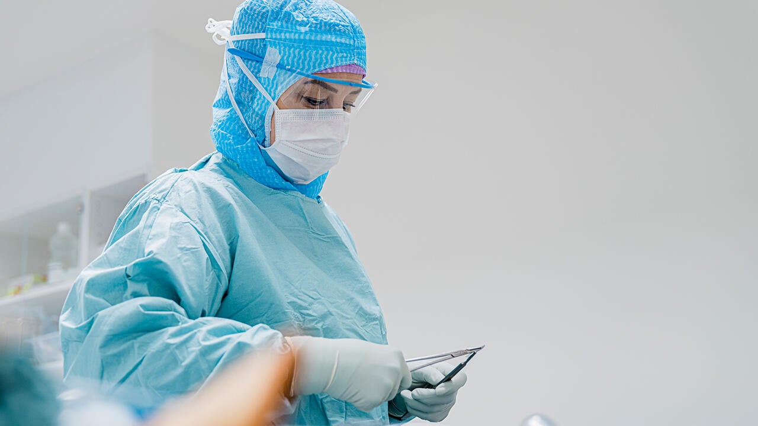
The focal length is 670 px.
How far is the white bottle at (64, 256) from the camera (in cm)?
330.8
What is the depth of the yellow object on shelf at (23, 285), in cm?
331.4
